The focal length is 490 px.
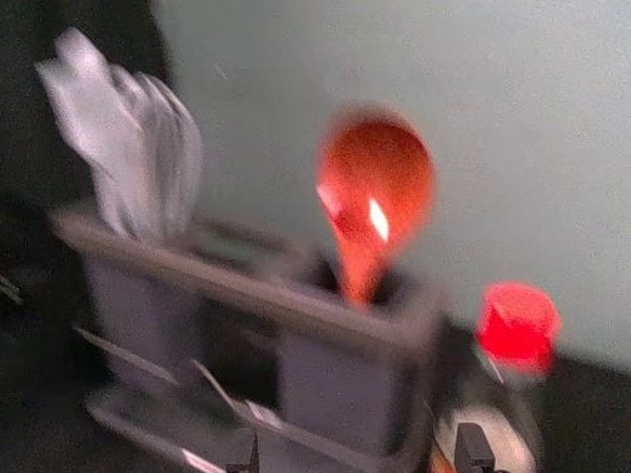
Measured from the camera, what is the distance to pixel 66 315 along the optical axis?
0.480 meters

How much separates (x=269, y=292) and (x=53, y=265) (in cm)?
43.9

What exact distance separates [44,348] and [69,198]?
0.517m

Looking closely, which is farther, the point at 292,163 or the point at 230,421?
the point at 292,163

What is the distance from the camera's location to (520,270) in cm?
75.6

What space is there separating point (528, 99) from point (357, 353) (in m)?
0.569

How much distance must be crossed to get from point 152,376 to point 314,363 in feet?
0.452

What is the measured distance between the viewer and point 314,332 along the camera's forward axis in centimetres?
22.1

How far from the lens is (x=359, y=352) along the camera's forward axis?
8.80 inches

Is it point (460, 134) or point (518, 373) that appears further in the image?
point (460, 134)

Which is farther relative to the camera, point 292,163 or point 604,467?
point 292,163

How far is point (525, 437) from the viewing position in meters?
0.226

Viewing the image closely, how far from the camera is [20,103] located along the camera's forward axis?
78.0 centimetres

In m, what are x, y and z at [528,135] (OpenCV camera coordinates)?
(0.295, -0.139, 0.682)

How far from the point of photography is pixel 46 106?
810 millimetres

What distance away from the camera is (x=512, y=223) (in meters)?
0.735

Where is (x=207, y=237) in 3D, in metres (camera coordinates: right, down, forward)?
(-0.064, 0.001, 0.294)

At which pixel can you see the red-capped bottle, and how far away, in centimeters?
(502, 421), 22.1 centimeters
